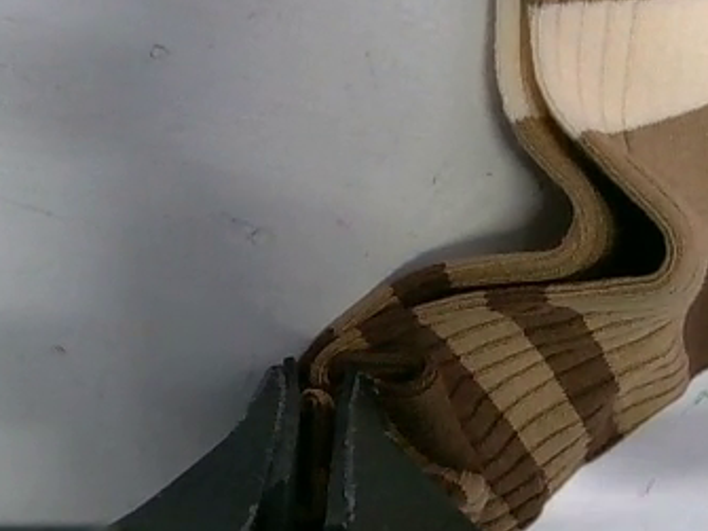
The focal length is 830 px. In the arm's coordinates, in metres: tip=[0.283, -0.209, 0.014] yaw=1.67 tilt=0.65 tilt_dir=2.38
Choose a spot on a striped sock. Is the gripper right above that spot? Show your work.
Striped sock: pixel (535, 392)
Going straight down, the gripper lands at: (312, 371)
Error right in the picture ≈ 0.040 m
Error up in the picture ≈ -0.007 m
Picture right, in the arm's axes = (cos(yaw), sin(yaw)) = (cos(1.67), sin(1.67)) = (-0.099, 0.995)
Picture up, in the arm's axes = (-sin(yaw), cos(yaw)) = (-0.995, -0.099)
Move = error right × picture right + error up × picture up = 0.040 × (-0.099, 0.995) + (-0.007) × (-0.995, -0.099) = (0.003, 0.040) m
New position = tip + move = (0.283, -0.209) + (0.003, 0.040) = (0.286, -0.169) m
Distance to move = √(0.003² + 0.040²) = 0.040 m
Lined up (within 0.02 m)? 0.040 ≥ 0.02, so no
